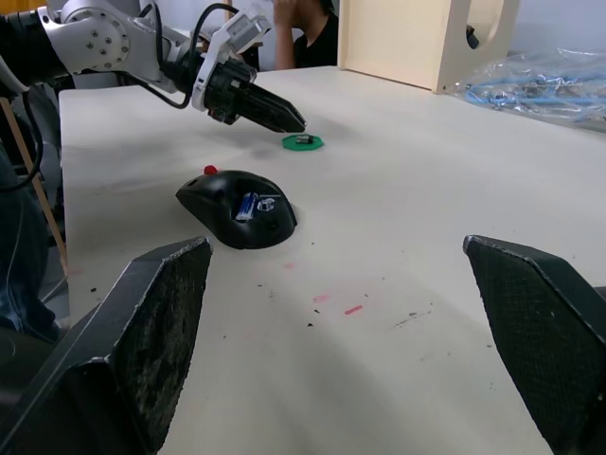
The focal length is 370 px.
Q1. what depth is the surface at (98, 51) at
Answer in cm. Return JSON.
A1. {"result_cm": 33.3}

Q2. Which is closer to the camera if you compare the surface at (73, 278) and the surface at (187, 202)? Return JSON.
A2. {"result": "surface at (73, 278)"}

Q3. What's the depth of the surface at (523, 382) in this frame? Answer in cm. Return JSON.
A3. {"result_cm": 7.7}

Q4. What's the camera's distance to the surface at (187, 94)? Answer in cm. Return JSON.
A4. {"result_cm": 38.9}

Q5. Camera-to-surface at (85, 61) range? Answer in cm. Return JSON.
A5. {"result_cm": 33.5}

Q6. The surface at (401, 312) is how far from the camera? Answer in cm. Return JSON.
A6. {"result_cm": 20.2}

Q7. how far between the surface at (187, 202) and the surface at (401, 312)
Answer in cm. Return JSON.
A7. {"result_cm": 18.2}

